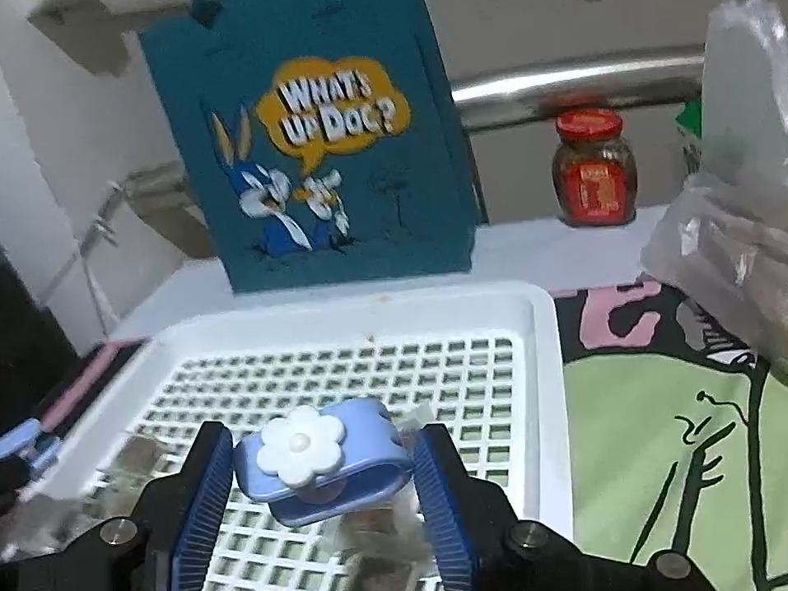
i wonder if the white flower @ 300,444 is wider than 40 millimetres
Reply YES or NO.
NO.
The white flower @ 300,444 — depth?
~114 millimetres.
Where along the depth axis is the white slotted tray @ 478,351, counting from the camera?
~311 millimetres.
